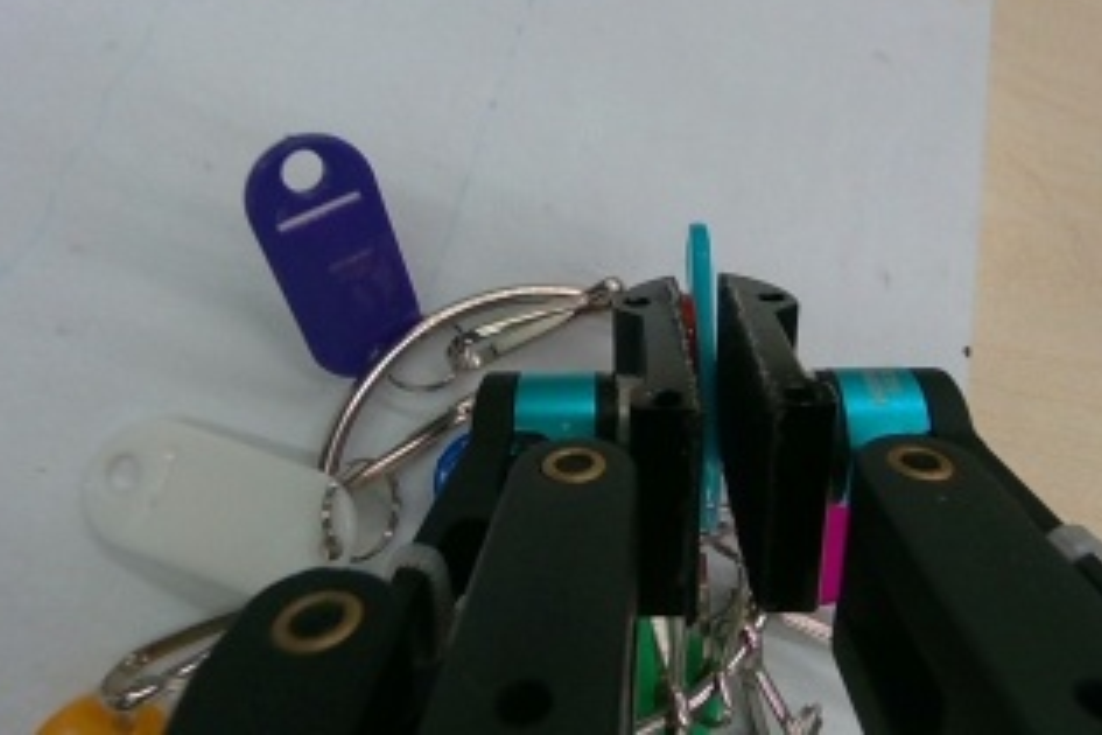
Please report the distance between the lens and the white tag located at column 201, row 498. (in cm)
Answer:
approximately 12.8 centimeters
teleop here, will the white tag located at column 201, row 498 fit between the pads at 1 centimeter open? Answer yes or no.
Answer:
no
